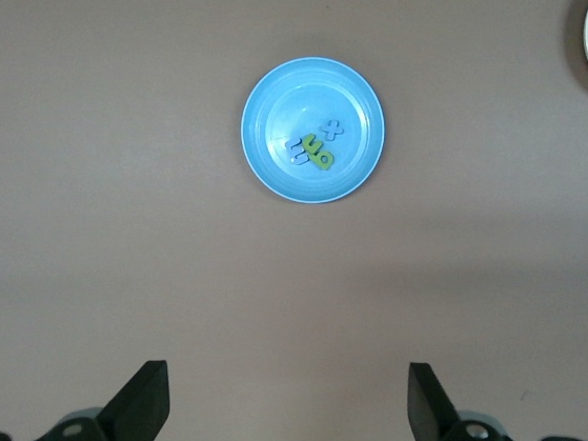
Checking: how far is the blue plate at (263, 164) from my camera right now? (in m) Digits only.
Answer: 0.588
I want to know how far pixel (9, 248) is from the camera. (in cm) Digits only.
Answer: 63.8
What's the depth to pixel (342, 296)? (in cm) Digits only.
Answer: 61.3
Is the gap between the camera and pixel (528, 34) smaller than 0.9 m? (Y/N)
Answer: Y
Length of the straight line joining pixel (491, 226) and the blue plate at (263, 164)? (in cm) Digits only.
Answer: 34.8
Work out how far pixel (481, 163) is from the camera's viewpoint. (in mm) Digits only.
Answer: 583
